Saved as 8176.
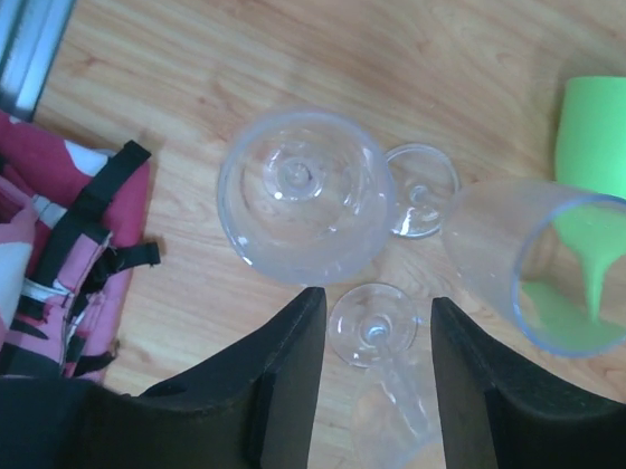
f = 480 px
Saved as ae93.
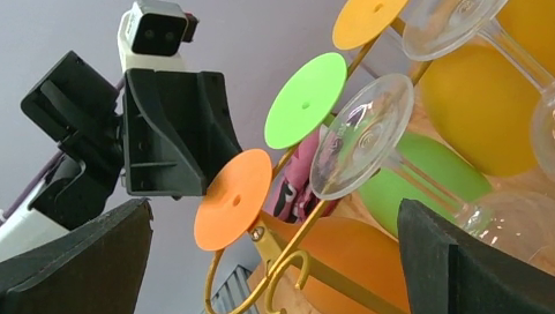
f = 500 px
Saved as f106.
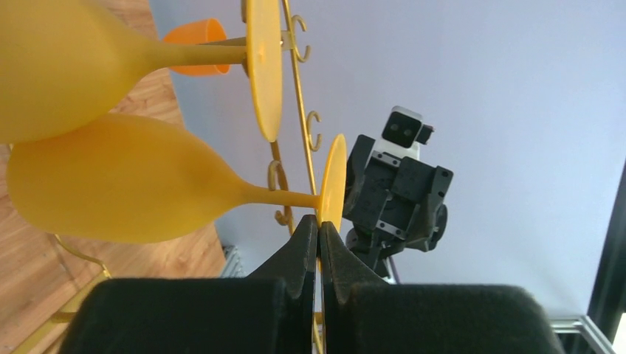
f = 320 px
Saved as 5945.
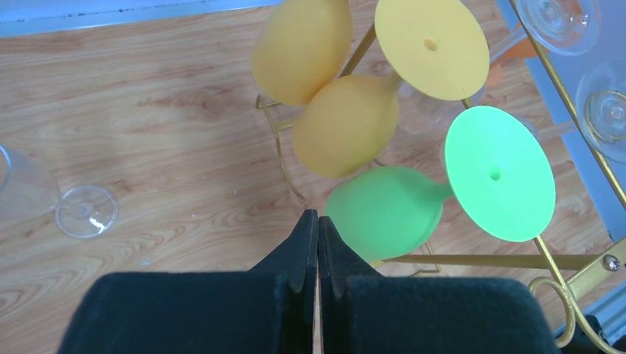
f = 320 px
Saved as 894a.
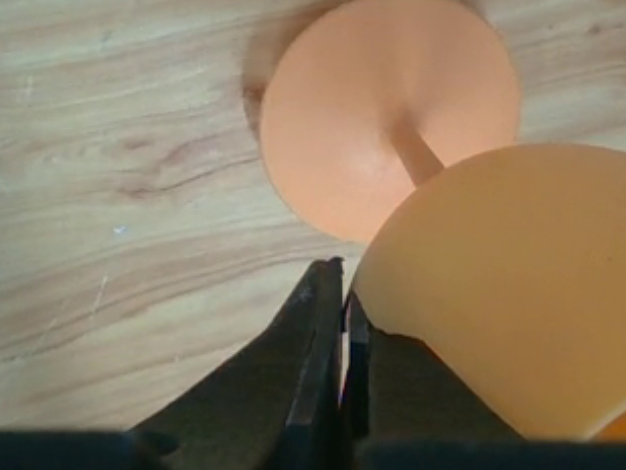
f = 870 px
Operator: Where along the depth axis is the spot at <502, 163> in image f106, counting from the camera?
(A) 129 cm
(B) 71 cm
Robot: (B)
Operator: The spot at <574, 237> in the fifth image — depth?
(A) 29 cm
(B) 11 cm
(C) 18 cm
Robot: (B)
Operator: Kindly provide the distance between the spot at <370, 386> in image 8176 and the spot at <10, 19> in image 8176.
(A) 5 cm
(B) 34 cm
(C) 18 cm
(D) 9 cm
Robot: (B)
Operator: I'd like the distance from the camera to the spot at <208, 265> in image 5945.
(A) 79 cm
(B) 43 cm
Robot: (B)
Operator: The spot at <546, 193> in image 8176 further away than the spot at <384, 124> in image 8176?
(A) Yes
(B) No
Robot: (B)
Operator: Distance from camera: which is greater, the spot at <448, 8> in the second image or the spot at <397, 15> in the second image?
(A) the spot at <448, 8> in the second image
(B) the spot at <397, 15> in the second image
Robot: (B)
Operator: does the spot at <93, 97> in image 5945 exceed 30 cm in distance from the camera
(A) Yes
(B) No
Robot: (A)
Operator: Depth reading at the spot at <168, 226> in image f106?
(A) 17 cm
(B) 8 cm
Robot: (A)
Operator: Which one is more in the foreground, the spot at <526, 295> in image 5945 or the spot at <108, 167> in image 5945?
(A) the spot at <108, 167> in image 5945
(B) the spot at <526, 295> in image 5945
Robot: (B)
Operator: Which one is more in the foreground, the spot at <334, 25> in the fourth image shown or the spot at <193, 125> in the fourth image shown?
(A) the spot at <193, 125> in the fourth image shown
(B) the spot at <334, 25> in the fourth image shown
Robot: (B)
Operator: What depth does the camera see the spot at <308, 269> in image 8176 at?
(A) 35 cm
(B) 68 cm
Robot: (A)
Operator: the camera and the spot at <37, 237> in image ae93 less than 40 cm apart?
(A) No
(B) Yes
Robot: (A)
